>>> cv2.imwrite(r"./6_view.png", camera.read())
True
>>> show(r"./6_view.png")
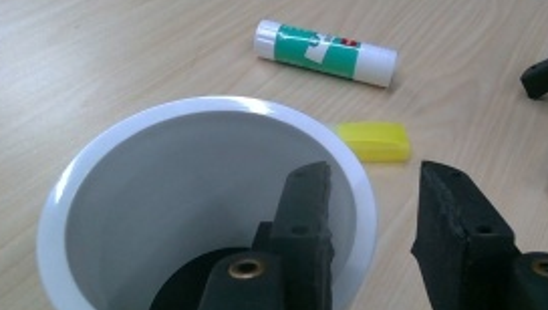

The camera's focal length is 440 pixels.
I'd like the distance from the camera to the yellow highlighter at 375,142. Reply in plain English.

25.1 cm from the camera.

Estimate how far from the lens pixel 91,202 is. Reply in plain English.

The depth is 12.0 cm.

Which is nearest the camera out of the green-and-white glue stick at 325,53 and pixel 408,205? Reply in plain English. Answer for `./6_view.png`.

Looks like pixel 408,205.

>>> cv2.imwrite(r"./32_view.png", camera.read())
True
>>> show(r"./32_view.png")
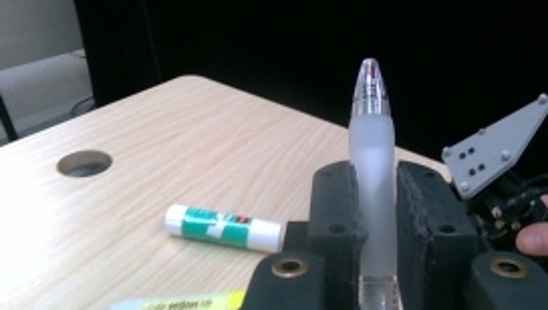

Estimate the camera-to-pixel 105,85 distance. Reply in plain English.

The depth is 148.2 cm.

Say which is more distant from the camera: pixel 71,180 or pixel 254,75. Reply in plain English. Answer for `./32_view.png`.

The farther one is pixel 254,75.

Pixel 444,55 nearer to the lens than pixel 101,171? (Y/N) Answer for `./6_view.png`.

N

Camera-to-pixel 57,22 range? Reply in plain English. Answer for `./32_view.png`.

About 166.8 cm.

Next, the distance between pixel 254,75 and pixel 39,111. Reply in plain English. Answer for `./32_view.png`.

Close to 96.9 cm.

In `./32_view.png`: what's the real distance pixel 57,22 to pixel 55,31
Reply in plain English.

Straight line: 2.9 cm.

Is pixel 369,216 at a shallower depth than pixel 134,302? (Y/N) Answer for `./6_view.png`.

Y

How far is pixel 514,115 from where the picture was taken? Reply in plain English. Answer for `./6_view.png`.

29.1 cm.

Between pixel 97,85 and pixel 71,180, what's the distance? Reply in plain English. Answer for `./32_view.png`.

I get 110.3 cm.

